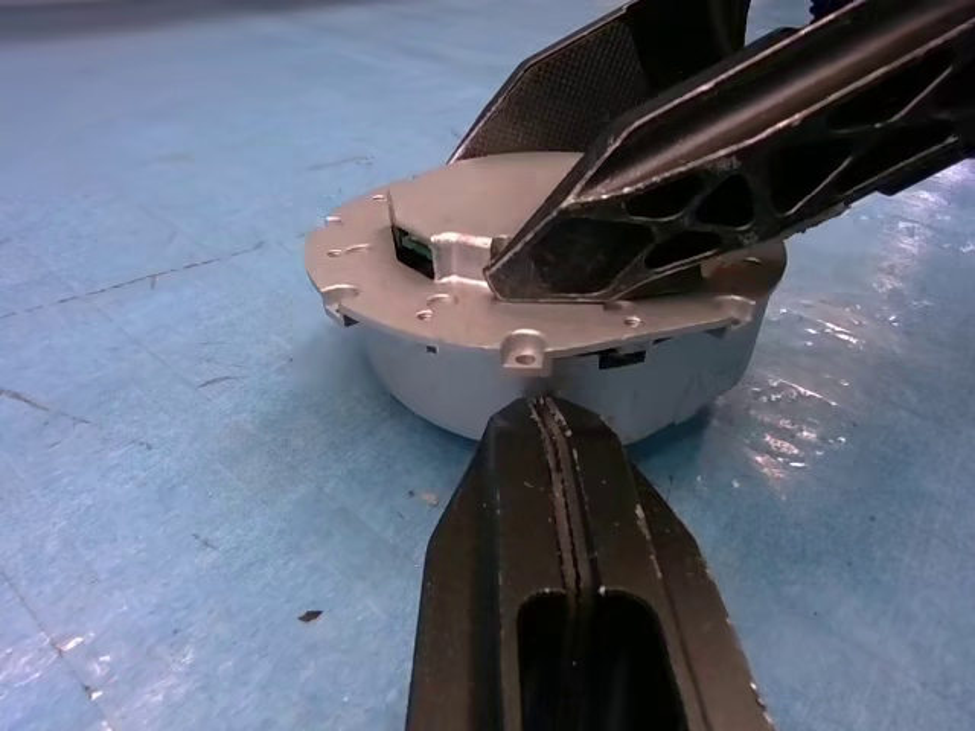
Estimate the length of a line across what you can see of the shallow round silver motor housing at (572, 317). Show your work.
Physical span: about 9.2 cm
Endpoints: (333, 214), (730, 386)
Span in pixels = sqrt((730 - 333)^2 + (386 - 214)^2) = 433 px
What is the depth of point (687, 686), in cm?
5.1
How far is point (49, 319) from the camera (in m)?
0.158
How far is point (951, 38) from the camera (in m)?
0.070
